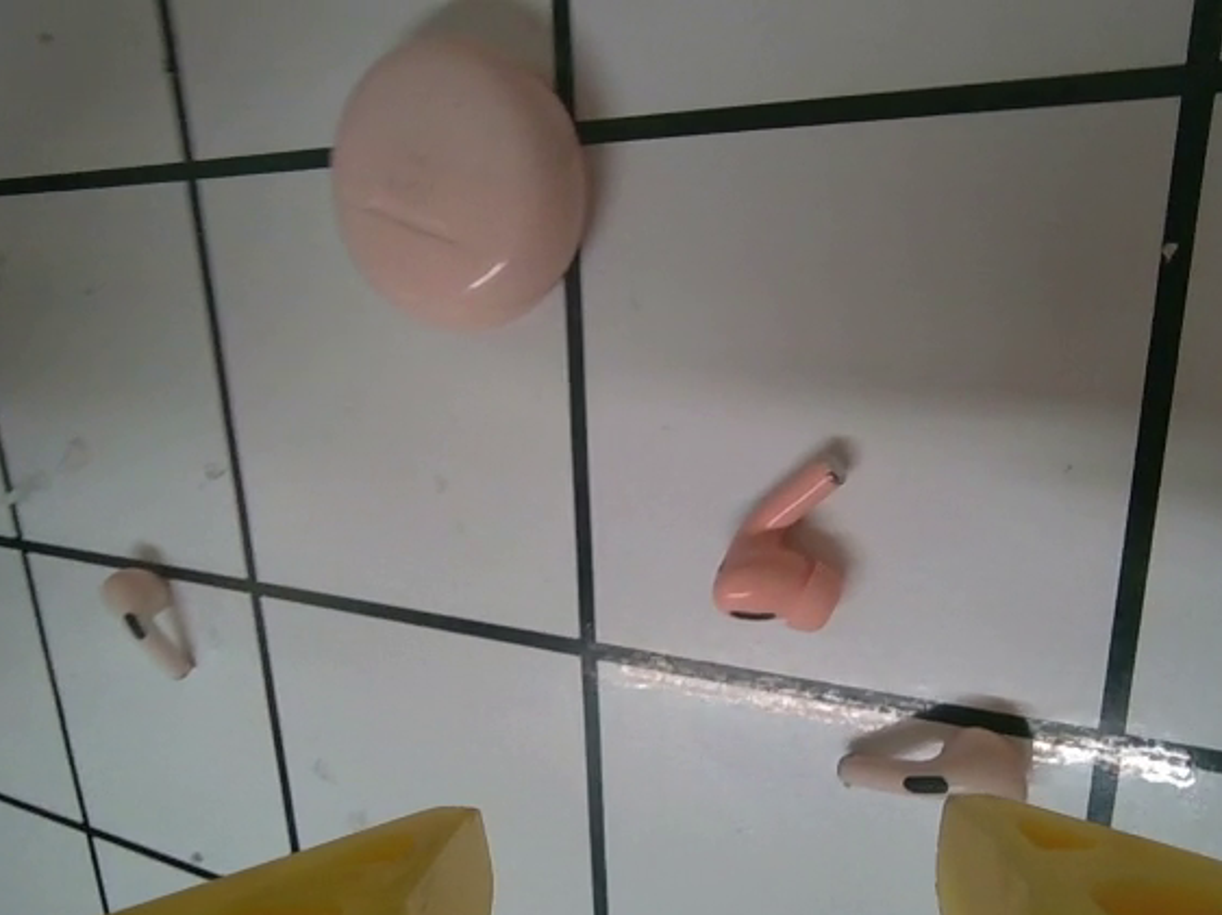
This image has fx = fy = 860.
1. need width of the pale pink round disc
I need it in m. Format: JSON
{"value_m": 0.047}
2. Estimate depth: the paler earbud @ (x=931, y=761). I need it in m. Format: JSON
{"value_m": 0.148}
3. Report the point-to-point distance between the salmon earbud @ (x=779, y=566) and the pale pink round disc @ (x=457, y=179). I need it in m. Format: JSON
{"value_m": 0.084}
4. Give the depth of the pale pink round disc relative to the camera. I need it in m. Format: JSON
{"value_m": 0.143}
